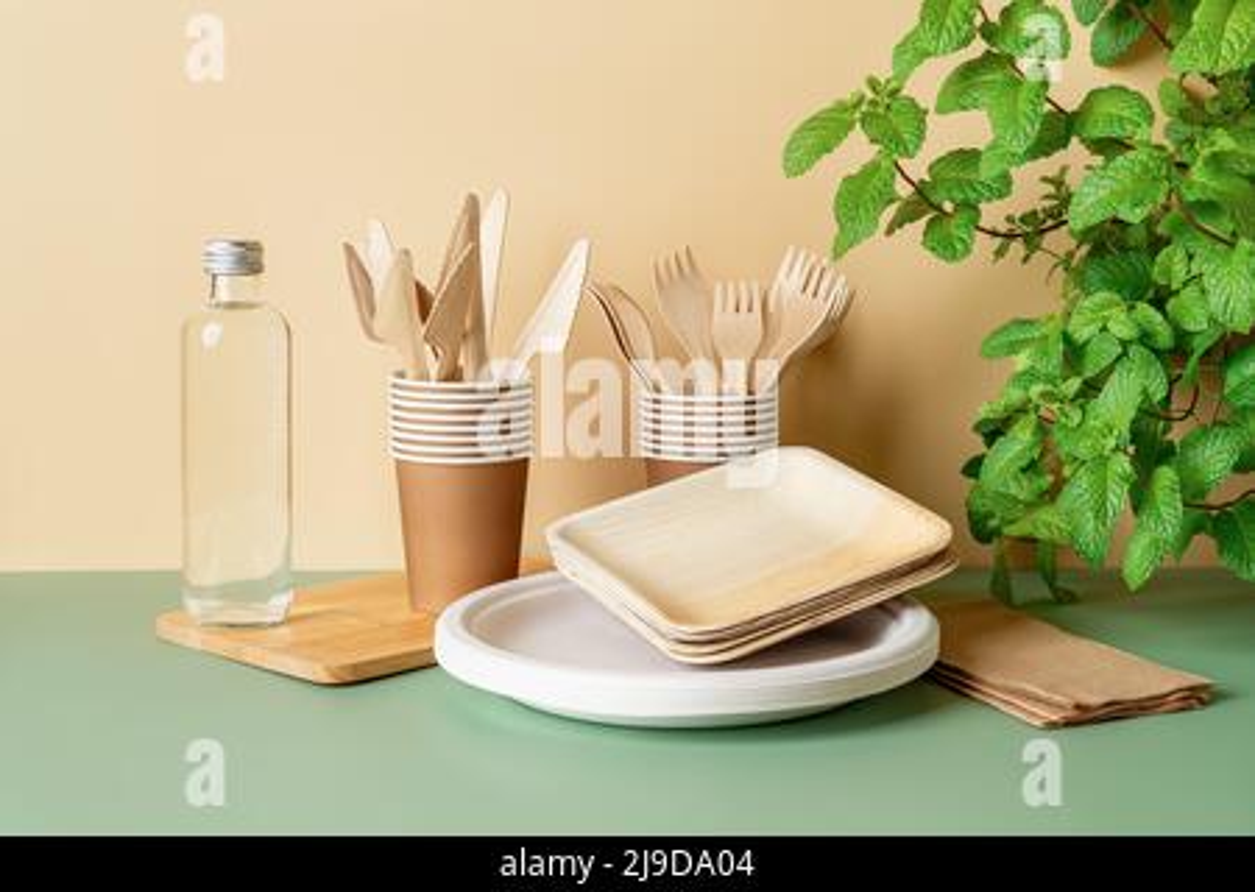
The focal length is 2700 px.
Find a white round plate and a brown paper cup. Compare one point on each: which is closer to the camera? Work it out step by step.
White round plate: at (653, 687), depth ≈ 129.4 cm
Brown paper cup: at (458, 528), depth ≈ 151.8 cm
Comparison: 129.4 < 151.8
Closer: white round plate
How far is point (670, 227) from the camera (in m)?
1.663
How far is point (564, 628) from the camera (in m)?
1.448
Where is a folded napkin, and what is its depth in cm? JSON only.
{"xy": [1052, 670], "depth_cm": 140.2}
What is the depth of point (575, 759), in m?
1.293
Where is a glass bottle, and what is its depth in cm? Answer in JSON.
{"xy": [235, 447], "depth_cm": 151.3}
